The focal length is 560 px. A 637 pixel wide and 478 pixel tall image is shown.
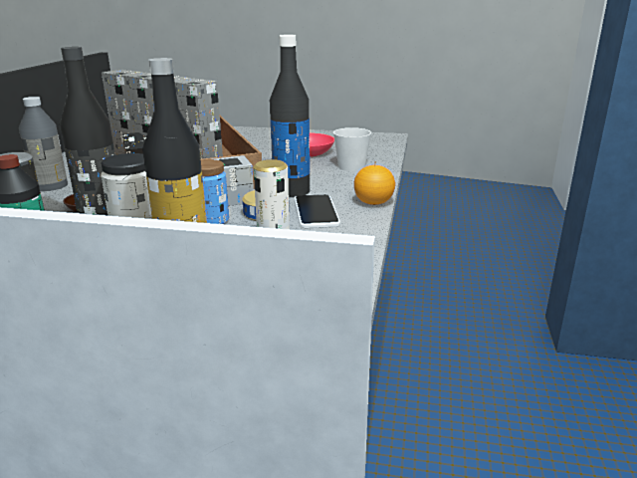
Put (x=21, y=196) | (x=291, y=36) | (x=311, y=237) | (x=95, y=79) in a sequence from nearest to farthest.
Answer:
(x=311, y=237), (x=21, y=196), (x=291, y=36), (x=95, y=79)

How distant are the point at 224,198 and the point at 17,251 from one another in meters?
0.402

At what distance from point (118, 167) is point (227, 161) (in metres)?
0.269

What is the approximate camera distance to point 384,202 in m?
1.082

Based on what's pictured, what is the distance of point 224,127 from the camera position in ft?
4.606

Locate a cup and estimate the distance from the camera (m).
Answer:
(351,147), 1.229 m

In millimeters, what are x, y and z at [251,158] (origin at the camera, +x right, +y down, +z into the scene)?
(-136, -162, 1127)

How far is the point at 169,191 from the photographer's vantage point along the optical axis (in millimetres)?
749

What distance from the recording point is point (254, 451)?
66.8cm

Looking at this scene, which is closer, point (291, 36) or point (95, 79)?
point (291, 36)

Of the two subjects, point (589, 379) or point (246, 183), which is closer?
point (246, 183)

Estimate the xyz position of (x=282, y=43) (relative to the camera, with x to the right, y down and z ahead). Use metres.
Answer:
(-0.066, -0.356, 1.012)

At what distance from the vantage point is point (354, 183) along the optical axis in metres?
1.055

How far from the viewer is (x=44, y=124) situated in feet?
3.630

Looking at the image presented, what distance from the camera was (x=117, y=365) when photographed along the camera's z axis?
65.3cm

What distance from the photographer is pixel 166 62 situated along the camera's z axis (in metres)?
0.705

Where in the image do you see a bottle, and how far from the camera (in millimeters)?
(43, 145), 1114 millimeters

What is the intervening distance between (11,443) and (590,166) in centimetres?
178.6

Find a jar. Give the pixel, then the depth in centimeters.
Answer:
(215,191), 94.8 centimeters

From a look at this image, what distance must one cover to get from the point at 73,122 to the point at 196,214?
10.61 inches
